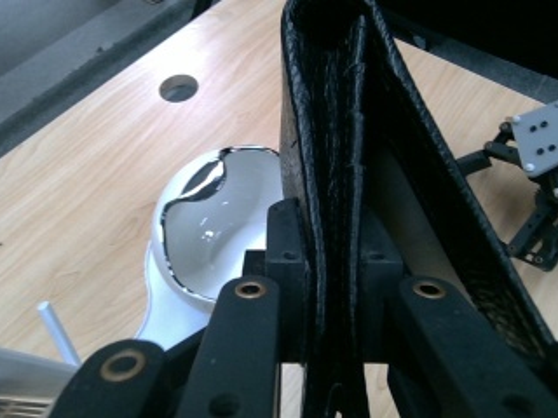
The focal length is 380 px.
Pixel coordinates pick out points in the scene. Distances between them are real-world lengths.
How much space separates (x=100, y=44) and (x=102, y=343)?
1.459 metres

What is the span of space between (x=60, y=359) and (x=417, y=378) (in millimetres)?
349

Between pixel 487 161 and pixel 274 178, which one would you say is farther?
pixel 487 161

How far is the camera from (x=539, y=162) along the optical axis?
0.278 metres

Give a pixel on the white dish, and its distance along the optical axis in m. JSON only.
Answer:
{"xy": [215, 232], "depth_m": 0.350}

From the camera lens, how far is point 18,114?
1285mm

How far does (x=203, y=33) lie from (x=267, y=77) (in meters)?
0.129

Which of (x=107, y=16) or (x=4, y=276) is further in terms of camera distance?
(x=107, y=16)

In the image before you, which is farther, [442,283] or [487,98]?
[487,98]

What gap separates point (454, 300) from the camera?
67 millimetres

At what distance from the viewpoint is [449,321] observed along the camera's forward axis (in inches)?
2.45

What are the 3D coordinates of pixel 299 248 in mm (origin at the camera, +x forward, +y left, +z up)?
(82, -4, -9)

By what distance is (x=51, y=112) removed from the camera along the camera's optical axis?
50.64 inches

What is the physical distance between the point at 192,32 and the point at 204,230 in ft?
1.120

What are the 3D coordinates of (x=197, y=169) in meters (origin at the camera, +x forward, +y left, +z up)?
(0.274, 0.059, 0.028)

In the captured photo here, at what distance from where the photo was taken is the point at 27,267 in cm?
36.6

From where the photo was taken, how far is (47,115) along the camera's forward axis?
4.202 ft

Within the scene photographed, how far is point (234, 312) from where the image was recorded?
0.066 metres
